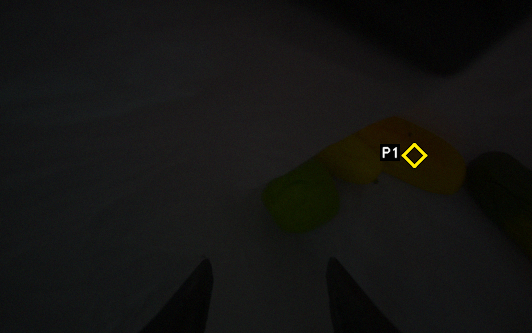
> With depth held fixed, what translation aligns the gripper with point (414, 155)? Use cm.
right by 15.4 centimetres, then up by 0.6 centimetres
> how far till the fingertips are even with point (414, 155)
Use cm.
11.2 centimetres
